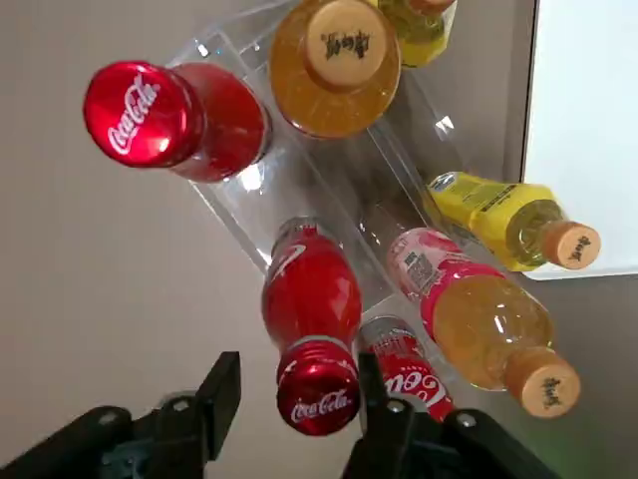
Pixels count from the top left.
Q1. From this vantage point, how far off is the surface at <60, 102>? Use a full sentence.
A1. The distance from the camera to the surface at <60, 102> is 399 mm.

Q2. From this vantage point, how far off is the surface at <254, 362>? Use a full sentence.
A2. The distance from the camera to the surface at <254, 362> is 490 mm.

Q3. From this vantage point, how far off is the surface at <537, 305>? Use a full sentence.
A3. The distance from the camera to the surface at <537, 305> is 227 mm.

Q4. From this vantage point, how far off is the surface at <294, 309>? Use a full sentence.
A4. The distance from the camera to the surface at <294, 309> is 165 mm.

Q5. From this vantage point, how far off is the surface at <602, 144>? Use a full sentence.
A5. The distance from the camera to the surface at <602, 144> is 443 mm.

